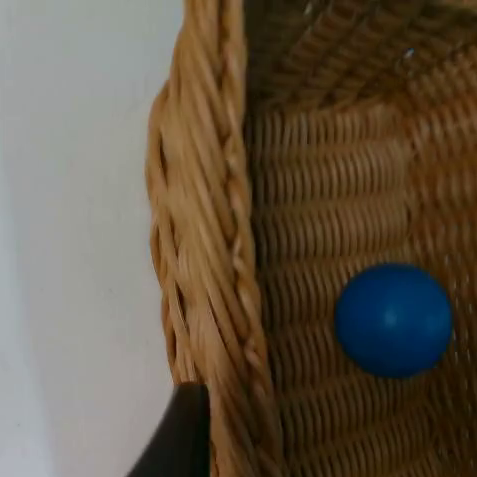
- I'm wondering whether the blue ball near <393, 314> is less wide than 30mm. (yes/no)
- no
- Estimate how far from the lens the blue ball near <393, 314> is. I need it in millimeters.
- I'd estimate 223mm.
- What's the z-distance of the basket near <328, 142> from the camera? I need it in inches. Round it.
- 9in, roughly.
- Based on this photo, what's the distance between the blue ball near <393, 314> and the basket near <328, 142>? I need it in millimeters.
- Estimated: 69mm.
